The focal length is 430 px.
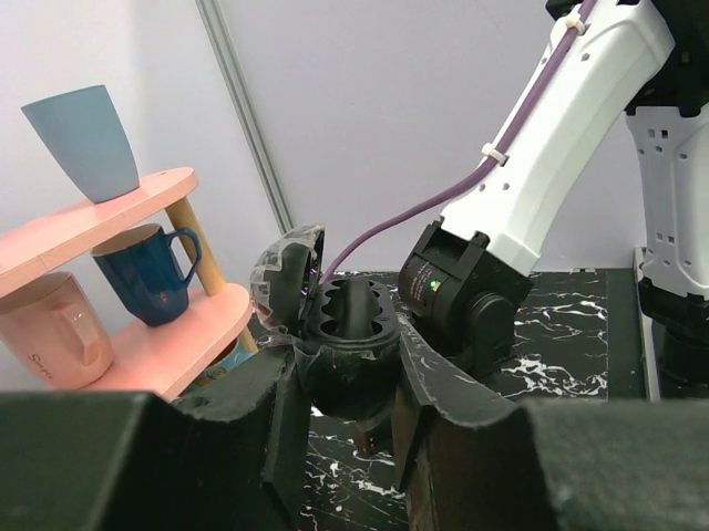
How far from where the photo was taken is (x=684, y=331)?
43.8 centimetres

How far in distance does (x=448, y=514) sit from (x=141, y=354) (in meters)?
0.501

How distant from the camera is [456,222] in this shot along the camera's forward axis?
0.976 ft

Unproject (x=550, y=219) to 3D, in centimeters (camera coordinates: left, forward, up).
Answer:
(-13.0, 28.8, 3.4)

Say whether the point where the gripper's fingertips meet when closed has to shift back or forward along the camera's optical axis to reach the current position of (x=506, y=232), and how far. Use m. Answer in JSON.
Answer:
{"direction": "forward", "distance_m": 0.123}

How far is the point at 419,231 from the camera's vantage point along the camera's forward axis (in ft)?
3.024

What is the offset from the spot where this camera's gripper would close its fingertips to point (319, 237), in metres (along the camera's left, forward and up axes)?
(0.008, -0.035, 0.028)

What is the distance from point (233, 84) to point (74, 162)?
56.3 cm

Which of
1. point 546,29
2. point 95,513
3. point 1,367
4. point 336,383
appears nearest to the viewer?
point 95,513

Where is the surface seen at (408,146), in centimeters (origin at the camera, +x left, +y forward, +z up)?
(-10.1, 83.9, 24.0)

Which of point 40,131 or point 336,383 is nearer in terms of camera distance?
point 336,383

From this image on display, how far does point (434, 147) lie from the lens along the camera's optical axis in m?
0.816

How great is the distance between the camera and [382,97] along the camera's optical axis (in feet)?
2.657

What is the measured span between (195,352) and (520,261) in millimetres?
347

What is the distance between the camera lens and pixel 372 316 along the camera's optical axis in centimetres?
11.5

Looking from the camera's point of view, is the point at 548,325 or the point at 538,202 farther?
the point at 548,325

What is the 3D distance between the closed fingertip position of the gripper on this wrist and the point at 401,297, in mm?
179

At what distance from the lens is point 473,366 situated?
277 millimetres

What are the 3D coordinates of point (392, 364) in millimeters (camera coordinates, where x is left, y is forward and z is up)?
(-9, 107, -24)

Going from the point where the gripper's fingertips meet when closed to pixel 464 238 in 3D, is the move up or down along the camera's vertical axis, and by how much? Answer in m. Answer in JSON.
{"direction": "up", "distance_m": 0.040}

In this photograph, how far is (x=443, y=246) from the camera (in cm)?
30.4

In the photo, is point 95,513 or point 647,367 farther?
point 647,367

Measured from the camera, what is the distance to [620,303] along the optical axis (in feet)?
2.123

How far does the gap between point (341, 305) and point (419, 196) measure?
0.794 metres

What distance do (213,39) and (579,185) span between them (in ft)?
2.492

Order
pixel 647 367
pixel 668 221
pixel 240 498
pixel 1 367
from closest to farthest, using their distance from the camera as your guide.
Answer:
pixel 240 498 → pixel 668 221 → pixel 647 367 → pixel 1 367

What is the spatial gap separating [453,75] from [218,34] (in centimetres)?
48.3
